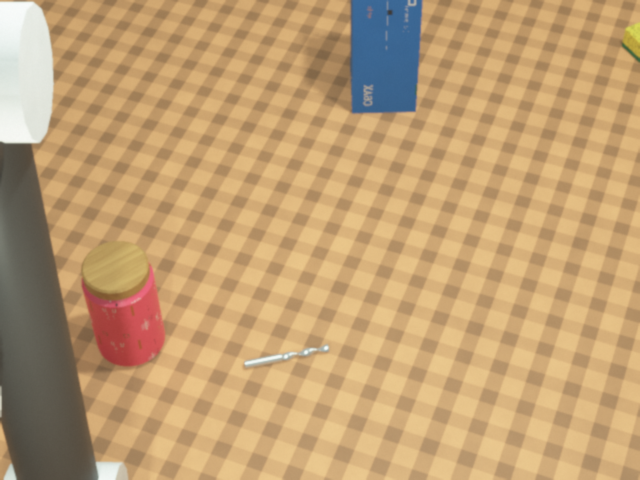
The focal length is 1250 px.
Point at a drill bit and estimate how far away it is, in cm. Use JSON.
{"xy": [283, 357], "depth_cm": 124.9}
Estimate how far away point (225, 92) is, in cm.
150.2
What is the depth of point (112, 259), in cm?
118.0
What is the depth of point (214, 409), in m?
1.219
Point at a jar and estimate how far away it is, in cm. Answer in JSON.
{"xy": [123, 303], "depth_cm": 117.0}
